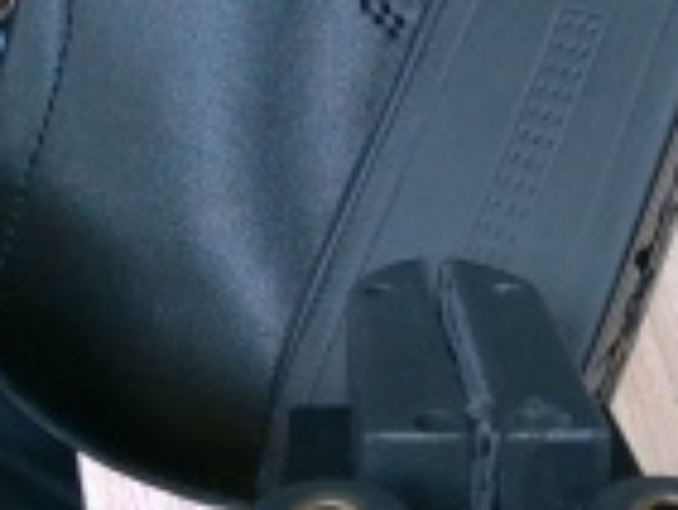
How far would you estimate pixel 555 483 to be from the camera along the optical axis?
0.076 metres

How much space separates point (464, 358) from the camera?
8.7 centimetres

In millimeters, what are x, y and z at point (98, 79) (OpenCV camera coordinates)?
(-36, -26, 158)

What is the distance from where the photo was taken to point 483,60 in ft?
0.373

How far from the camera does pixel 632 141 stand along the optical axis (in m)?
0.105

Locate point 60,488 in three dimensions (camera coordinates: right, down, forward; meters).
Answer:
(-0.074, 0.062, 0.278)

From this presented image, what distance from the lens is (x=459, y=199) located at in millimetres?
110

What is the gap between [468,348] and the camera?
0.088 meters

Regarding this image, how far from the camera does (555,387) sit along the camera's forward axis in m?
0.081

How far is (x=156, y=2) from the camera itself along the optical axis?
0.156 meters

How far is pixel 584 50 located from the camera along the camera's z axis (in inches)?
4.33

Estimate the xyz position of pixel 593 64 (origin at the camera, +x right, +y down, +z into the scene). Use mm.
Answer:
(27, -20, 109)
